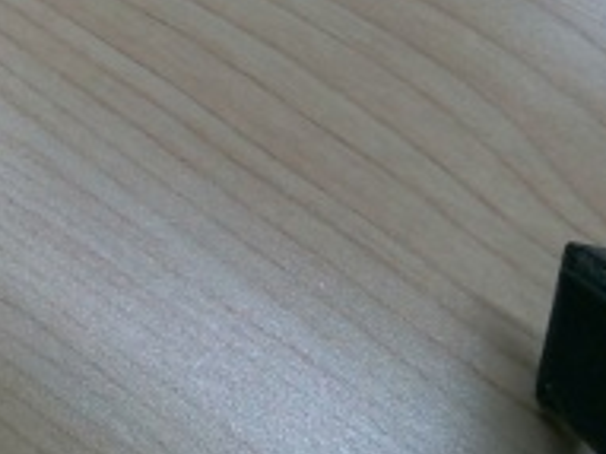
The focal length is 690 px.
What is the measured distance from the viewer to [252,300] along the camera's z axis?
10.5 cm

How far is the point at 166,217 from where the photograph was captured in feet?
0.358

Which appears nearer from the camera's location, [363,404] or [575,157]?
[363,404]

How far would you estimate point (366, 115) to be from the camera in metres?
0.125

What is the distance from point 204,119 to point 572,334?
0.215 ft

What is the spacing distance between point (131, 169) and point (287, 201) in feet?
0.086

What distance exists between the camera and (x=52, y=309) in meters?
0.099

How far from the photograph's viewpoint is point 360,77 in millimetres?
129

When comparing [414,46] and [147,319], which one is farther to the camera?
[414,46]

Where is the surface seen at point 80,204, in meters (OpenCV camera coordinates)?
(-0.036, -0.004, 0.107)

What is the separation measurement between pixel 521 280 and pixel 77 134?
75 millimetres

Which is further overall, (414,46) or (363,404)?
(414,46)

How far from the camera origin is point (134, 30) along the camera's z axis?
0.126m

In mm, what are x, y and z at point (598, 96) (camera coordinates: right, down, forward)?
(51, -23, 135)

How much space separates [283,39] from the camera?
13.0 centimetres

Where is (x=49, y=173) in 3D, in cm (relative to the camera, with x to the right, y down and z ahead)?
(-4.2, -0.9, 10.9)

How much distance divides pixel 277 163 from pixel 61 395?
51mm

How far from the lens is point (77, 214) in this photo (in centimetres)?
10.6

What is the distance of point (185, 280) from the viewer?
0.344 feet

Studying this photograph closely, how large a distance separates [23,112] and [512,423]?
0.091 m

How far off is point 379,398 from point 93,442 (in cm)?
4.1
